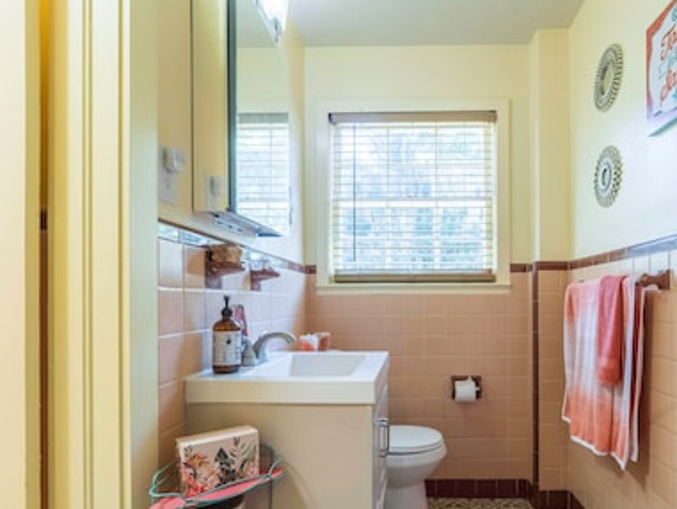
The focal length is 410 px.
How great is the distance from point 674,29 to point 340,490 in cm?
159

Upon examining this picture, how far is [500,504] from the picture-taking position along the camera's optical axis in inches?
72.3

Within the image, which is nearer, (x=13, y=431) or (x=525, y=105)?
(x=13, y=431)

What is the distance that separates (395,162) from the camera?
7.44ft

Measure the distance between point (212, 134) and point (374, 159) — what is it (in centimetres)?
118

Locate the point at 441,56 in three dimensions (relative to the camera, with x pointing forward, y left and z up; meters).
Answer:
(2.24, -0.58, 1.04)

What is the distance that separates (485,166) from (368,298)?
96cm

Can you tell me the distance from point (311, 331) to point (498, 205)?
1.20 m

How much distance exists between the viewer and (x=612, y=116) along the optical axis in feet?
5.02

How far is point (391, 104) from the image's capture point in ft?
7.44

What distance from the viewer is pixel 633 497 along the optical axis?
1195 millimetres

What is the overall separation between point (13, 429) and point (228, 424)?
1.25 feet

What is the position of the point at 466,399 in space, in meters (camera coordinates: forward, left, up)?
(1.95, -0.67, -0.75)

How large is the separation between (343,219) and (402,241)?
0.34m

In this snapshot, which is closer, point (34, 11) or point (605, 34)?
point (34, 11)

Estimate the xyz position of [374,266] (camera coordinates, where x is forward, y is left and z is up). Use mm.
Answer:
(2240, -225, -75)

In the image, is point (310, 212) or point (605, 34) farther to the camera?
point (310, 212)

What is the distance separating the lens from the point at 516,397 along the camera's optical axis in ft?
6.39

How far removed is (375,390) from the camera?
996 mm

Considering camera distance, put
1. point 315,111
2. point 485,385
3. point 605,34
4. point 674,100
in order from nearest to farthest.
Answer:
point 674,100 < point 605,34 < point 485,385 < point 315,111

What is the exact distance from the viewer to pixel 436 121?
2249mm

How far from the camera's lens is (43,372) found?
0.92 m

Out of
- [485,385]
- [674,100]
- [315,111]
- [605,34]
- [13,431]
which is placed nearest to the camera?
[13,431]
